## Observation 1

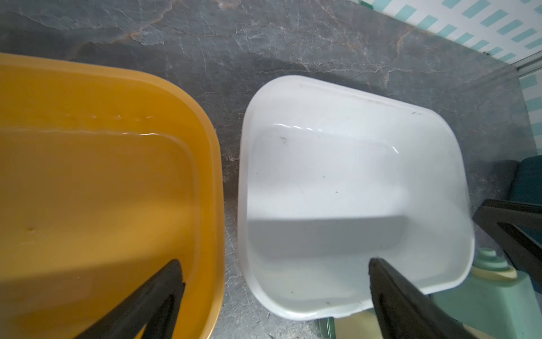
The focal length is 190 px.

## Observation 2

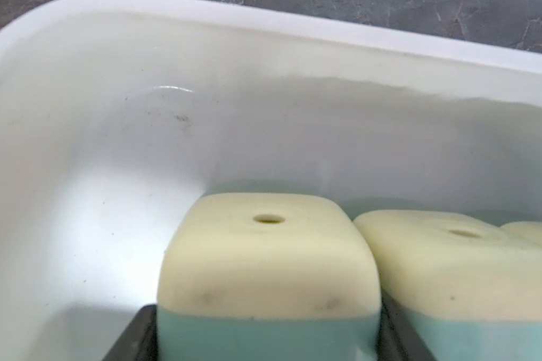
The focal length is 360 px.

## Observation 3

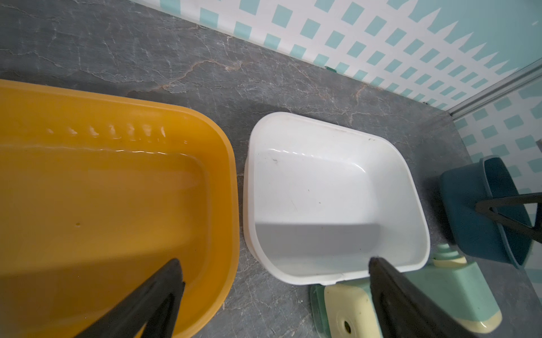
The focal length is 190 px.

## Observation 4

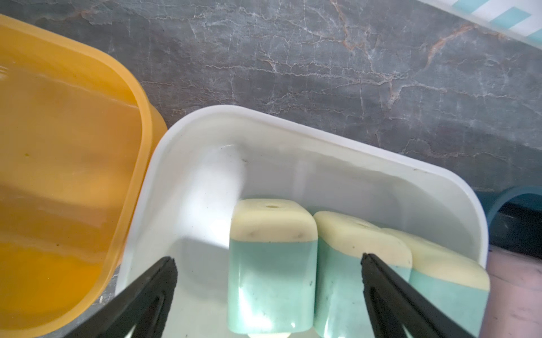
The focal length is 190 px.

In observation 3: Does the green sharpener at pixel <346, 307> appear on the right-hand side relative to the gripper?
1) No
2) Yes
2
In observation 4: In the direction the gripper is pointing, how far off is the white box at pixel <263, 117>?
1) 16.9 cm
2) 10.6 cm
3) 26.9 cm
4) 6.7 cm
4
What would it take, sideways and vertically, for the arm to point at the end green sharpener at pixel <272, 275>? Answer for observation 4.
Right 0.3 cm and down 1.5 cm
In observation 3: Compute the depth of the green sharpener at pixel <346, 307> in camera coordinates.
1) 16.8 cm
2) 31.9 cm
1
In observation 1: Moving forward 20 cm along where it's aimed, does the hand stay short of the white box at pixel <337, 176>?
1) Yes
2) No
2
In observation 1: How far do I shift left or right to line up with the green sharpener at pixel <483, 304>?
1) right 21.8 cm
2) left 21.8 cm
1
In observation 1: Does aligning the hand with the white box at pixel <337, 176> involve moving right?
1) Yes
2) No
1
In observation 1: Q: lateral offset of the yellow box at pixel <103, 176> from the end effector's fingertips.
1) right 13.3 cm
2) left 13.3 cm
2
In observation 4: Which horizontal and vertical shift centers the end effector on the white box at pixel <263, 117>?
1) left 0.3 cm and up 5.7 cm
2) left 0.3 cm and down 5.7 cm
1
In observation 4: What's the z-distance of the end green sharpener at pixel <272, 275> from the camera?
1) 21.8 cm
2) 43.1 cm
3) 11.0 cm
3
